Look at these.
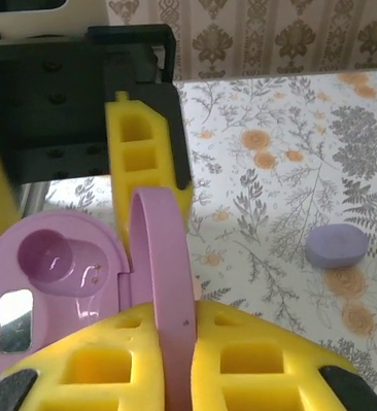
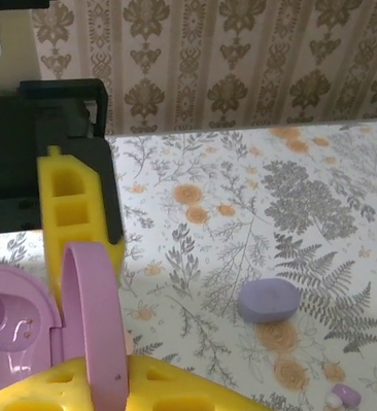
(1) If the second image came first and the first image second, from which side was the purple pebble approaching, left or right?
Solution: Left
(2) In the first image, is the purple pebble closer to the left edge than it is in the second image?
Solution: No
